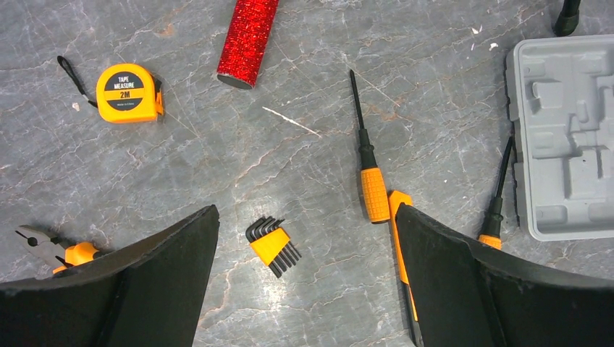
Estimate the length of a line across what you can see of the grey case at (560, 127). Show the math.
Real size ≈ 20.3 cm
Opposite edges: (560, 38), (560, 239)
Apparent size = 239 − 38 = 201 px
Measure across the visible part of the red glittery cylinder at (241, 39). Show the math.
Real size ≈ 3.7 cm
Opposite edges: (227, 35), (265, 46)
Apparent size = √((265 − 227)² + (46 − 35)²) = 40 px
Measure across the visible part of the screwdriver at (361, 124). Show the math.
Real size ≈ 16.0 cm
Opposite edges: (352, 70), (380, 223)
Apparent size = √((380 − 352)² + (223 − 70)²) = 156 px
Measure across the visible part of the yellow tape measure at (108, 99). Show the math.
Real size ≈ 5.5 cm
Opposite edges: (107, 121), (112, 66)
Apparent size = √((112 − 107)² + (121 − 66)²) = 55 px
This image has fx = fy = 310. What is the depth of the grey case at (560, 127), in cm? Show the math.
Depth = focal length × real size ÷ apparent size = 310 × 20.3 ÷ 201 = 31.3 cm
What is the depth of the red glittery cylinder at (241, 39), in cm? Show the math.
Depth = focal length × real size ÷ apparent size = 310 × 3.7 ÷ 40 = 28.7 cm
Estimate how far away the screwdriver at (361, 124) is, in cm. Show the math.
Depth = focal length × real size ÷ apparent size = 310 × 16.0 ÷ 156 = 31.8 cm
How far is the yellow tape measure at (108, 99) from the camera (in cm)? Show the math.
Depth = focal length × real size ÷ apparent size = 310 × 5.5 ÷ 55 = 31.0 cm
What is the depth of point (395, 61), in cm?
33.3
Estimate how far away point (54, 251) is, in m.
0.31
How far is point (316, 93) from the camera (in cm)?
33.1
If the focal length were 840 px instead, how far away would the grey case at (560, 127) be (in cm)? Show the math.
Depth = focal length × real size ÷ apparent size = 840 × 20.3 ÷ 201 = 84.8 cm
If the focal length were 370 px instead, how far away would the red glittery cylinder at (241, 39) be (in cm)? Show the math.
Depth = focal length × real size ÷ apparent size = 370 × 3.7 ÷ 40 = 34.2 cm
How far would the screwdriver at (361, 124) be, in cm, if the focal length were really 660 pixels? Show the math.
Depth = focal length × real size ÷ apparent size = 660 × 16.0 ÷ 156 = 67.7 cm
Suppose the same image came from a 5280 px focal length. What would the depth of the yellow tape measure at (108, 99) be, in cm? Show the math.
Depth = focal length × real size ÷ apparent size = 5280 × 5.5 ÷ 55 = 528.0 cm
